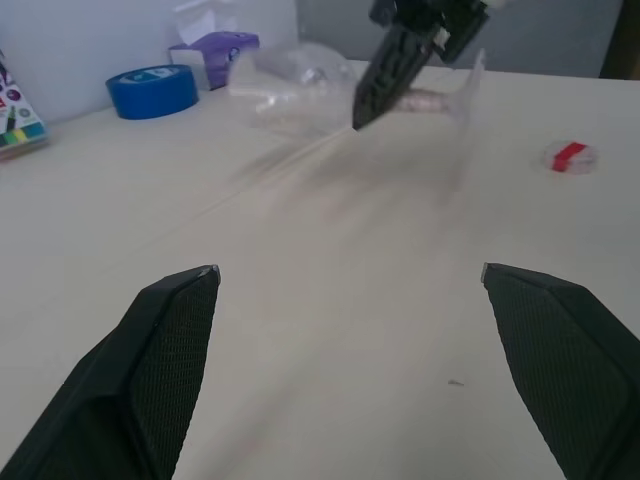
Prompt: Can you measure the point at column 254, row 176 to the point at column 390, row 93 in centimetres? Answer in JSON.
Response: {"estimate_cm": 15.2}

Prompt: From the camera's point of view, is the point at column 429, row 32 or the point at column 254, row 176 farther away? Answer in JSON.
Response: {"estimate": "point at column 254, row 176"}

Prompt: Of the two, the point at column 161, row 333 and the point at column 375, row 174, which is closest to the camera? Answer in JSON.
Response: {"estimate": "point at column 161, row 333"}

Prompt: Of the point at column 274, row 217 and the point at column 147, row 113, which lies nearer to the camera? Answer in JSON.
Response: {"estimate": "point at column 274, row 217"}

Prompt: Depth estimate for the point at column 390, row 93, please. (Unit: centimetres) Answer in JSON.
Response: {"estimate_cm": 25.6}

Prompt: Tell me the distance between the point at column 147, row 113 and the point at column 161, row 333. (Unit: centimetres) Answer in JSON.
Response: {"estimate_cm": 53.7}

